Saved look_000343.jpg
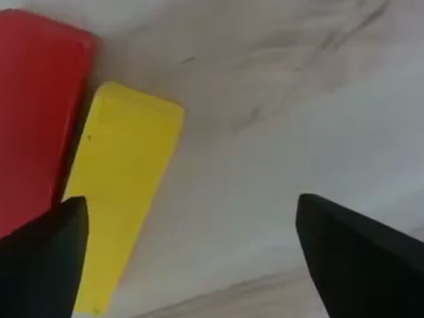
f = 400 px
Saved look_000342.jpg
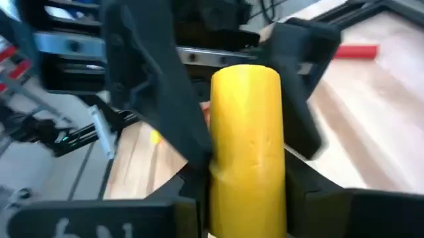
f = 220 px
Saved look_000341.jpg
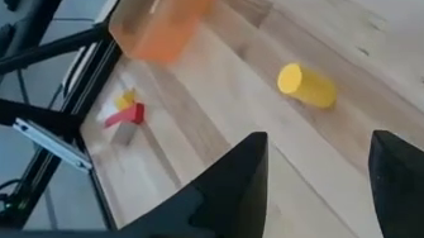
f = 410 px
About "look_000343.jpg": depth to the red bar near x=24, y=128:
11 cm
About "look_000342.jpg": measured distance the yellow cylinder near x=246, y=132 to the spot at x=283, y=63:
5 cm
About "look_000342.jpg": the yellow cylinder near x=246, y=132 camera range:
7 cm
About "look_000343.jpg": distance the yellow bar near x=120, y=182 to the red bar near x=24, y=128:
3 cm
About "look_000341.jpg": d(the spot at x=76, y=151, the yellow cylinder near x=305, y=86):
53 cm
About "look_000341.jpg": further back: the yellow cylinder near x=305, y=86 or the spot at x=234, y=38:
the spot at x=234, y=38
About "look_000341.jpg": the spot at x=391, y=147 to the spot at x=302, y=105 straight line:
35 cm
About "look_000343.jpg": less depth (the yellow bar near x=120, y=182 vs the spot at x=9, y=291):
the spot at x=9, y=291
